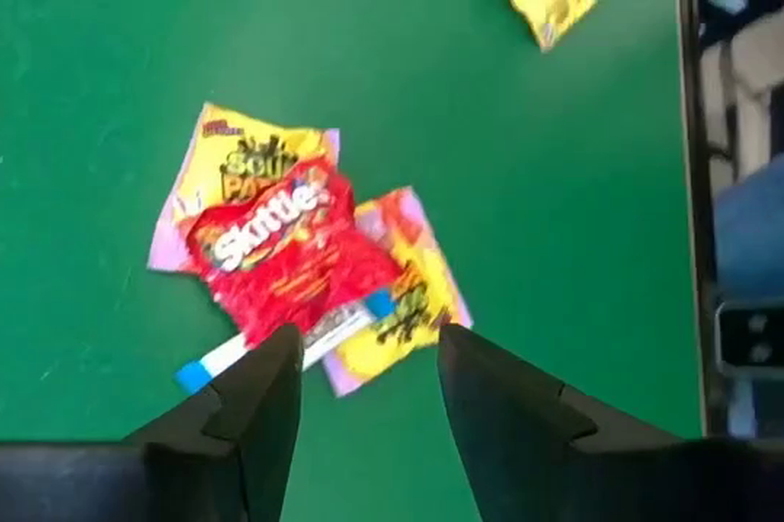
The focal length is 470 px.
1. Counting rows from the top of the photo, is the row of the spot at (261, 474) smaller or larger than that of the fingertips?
The row number is larger for the spot at (261, 474).
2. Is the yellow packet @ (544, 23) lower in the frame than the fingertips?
No.
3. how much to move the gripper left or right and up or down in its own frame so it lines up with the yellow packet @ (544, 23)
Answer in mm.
Go 128 mm to the right and 100 mm up.
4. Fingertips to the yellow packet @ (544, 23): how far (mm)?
About 295 mm straight-line.
